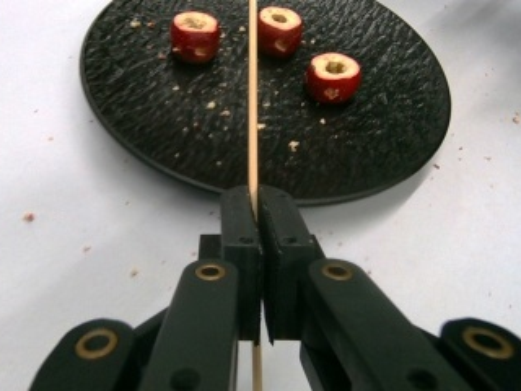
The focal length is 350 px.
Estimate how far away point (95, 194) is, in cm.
17.0
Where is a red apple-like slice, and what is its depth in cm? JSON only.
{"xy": [196, 31], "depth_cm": 19.6}
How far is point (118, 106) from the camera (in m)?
0.174
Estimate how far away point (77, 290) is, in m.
0.145
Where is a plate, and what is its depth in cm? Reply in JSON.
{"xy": [339, 150], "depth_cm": 17.9}
